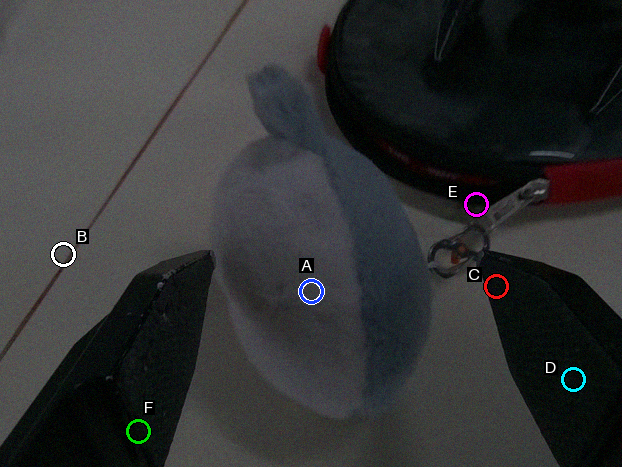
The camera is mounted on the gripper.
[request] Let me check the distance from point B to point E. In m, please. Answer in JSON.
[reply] {"result_m": 0.193}
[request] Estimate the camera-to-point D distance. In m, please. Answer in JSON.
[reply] {"result_m": 0.065}
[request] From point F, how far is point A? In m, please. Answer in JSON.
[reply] {"result_m": 0.045}
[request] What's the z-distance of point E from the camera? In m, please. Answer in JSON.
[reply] {"result_m": 0.162}
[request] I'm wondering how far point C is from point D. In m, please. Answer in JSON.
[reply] {"result_m": 0.030}
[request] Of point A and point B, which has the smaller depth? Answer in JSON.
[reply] {"result": "point A"}
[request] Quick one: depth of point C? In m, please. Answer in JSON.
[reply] {"result_m": 0.092}
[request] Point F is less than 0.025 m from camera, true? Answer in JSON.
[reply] {"result": false}
